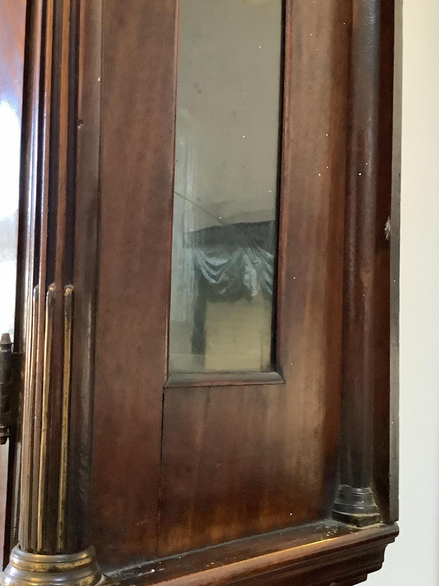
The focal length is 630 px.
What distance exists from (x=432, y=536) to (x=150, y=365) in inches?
26.1

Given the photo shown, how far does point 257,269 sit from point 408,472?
1.59 ft

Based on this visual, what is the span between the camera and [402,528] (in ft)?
2.96

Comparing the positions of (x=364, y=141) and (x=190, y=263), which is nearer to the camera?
(x=190, y=263)

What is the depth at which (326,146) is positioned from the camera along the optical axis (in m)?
0.67

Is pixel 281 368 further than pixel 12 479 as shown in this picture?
Yes

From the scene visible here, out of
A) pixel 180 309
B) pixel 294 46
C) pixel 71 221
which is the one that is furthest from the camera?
pixel 294 46

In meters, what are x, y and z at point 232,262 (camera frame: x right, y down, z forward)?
(0.01, -0.03, 0.59)

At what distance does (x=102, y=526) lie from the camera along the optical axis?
1.54ft

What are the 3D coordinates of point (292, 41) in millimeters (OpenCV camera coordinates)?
(72, -249, 638)

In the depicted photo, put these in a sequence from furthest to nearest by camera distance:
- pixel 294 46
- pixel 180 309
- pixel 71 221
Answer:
1. pixel 294 46
2. pixel 180 309
3. pixel 71 221

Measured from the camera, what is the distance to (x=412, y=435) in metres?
0.92

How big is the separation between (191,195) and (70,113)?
0.13 m

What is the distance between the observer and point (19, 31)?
19.5 inches

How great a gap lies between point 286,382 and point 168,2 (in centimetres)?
35

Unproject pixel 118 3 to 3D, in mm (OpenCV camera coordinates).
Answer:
(-77, -220, 494)

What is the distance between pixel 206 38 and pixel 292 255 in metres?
0.21

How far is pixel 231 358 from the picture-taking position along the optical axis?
1.90ft

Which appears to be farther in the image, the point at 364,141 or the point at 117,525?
the point at 364,141

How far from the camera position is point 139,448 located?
19.4 inches

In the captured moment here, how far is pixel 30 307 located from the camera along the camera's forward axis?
0.45m

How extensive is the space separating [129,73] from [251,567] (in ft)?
1.34

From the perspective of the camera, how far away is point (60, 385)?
443 millimetres
